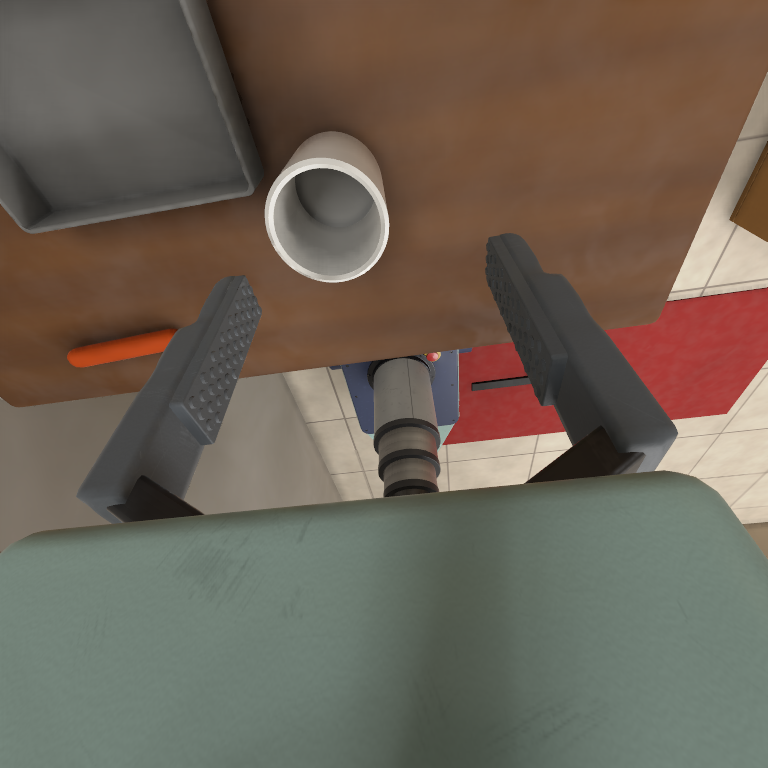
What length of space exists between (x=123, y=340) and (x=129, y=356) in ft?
0.043

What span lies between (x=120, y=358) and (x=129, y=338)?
0.019 metres

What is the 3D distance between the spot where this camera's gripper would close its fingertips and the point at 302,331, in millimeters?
188

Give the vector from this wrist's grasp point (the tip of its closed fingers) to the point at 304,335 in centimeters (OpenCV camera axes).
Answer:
(-6.0, -0.3, 18.0)

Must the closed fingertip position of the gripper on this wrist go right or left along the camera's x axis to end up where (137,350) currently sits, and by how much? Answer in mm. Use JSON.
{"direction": "left", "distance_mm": 189}

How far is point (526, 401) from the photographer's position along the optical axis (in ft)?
5.030

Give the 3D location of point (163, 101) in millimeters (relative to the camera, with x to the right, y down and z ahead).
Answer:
(-116, -148, 197)

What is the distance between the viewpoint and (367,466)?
185.5 cm

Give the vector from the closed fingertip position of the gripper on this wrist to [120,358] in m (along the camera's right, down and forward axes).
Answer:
(-0.207, 0.016, 0.173)

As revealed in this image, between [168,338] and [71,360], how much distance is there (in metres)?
0.087

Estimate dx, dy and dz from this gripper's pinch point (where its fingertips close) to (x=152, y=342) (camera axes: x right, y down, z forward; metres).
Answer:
(-0.175, 0.005, 0.163)

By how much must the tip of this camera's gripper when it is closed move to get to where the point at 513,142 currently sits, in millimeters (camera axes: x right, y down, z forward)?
(80, -102, 87)

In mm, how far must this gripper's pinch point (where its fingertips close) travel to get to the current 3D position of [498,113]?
152

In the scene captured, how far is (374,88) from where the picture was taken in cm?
19.7

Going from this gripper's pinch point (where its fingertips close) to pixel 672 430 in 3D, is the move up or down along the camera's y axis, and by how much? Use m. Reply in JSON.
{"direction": "down", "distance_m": 0.045}

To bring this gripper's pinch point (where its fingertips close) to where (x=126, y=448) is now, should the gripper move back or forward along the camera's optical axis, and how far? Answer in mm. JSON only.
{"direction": "back", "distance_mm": 53}

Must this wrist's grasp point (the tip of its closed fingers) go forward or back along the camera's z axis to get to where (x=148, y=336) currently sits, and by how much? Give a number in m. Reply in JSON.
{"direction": "forward", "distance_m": 0.165}

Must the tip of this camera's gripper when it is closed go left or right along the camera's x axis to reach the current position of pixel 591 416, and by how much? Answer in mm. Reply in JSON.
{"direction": "right", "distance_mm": 45}

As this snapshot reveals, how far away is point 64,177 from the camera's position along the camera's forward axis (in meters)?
0.221

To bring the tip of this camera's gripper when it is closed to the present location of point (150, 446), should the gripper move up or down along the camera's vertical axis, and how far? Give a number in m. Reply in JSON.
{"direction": "down", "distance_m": 0.050}
